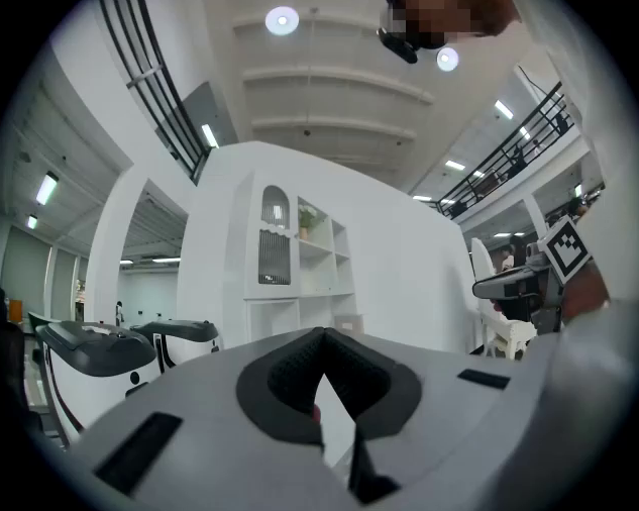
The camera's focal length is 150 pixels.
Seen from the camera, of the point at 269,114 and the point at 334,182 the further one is the point at 269,114.
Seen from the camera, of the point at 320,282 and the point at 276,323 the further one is the point at 320,282.
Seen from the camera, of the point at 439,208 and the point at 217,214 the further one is the point at 439,208.
